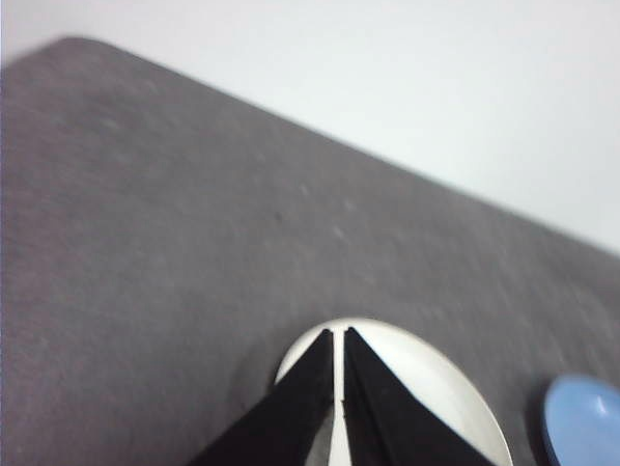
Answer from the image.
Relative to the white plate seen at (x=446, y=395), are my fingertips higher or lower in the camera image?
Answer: higher
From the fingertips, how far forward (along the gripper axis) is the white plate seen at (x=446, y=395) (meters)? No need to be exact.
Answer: ~0.24m
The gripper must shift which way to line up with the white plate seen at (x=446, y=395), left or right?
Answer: right
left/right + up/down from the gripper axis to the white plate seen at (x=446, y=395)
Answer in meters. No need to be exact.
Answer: right by 0.09m, down by 0.22m
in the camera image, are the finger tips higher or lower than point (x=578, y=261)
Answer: lower
